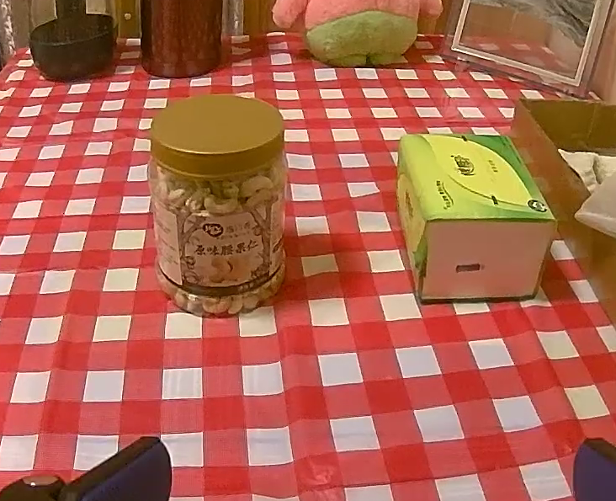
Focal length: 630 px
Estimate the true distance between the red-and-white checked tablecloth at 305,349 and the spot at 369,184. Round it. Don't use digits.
twenty-two centimetres
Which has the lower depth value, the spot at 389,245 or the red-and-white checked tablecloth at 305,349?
the red-and-white checked tablecloth at 305,349
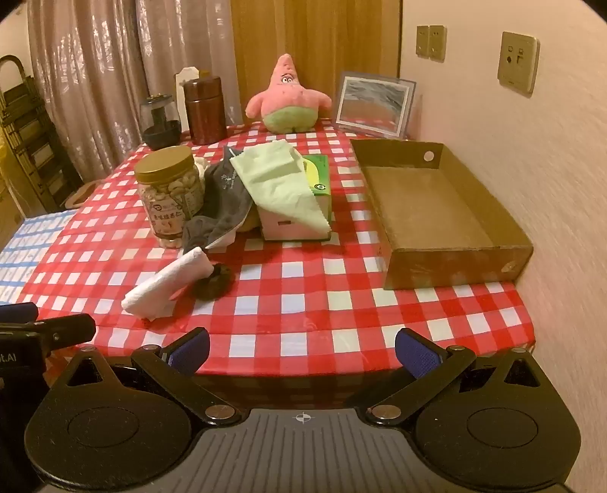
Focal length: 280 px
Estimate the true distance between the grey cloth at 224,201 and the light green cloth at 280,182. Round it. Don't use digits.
nine centimetres
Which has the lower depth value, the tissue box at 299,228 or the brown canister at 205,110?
the tissue box
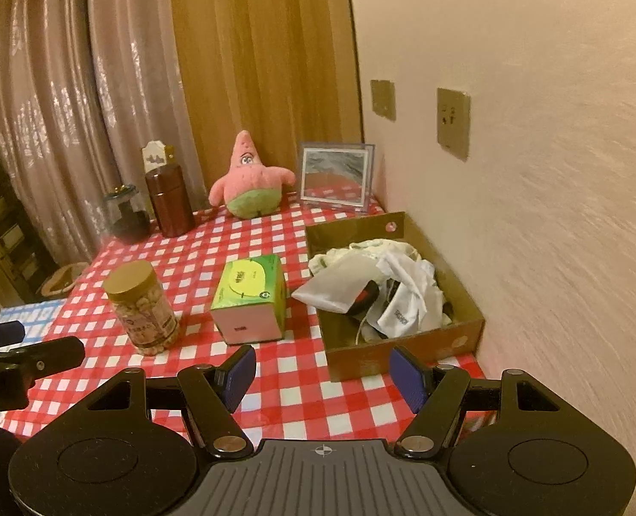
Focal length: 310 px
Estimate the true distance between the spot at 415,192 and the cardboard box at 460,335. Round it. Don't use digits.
thirty centimetres
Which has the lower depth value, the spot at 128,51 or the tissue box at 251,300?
the tissue box at 251,300
